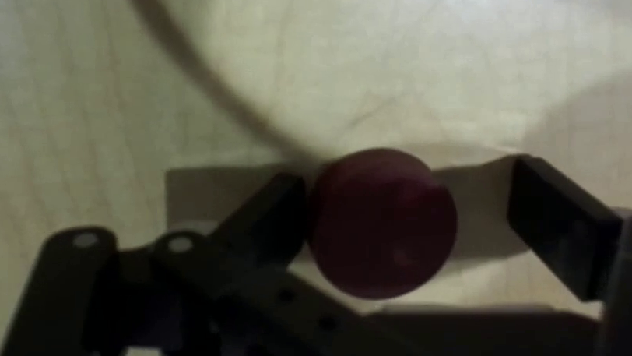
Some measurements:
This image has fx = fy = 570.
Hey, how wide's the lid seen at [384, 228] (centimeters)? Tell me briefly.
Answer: From the image, the width of the lid seen at [384, 228] is estimated at 3.8 centimeters.
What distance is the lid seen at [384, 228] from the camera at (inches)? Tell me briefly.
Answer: In camera coordinates, the lid seen at [384, 228] has a depth of 5.7 inches.
